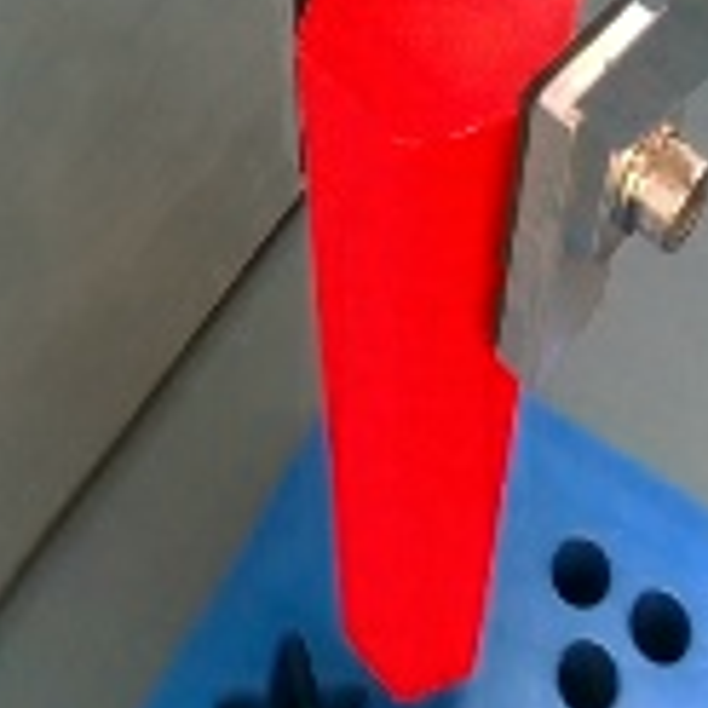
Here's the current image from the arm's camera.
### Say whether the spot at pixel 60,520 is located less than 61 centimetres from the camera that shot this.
yes

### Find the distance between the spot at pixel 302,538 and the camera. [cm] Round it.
approx. 29 centimetres

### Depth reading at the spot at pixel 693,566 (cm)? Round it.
approx. 28 centimetres

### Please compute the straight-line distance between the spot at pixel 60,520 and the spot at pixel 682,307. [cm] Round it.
approx. 27 centimetres

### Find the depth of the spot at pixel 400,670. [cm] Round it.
approx. 21 centimetres

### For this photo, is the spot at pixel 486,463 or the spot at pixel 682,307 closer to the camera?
the spot at pixel 486,463

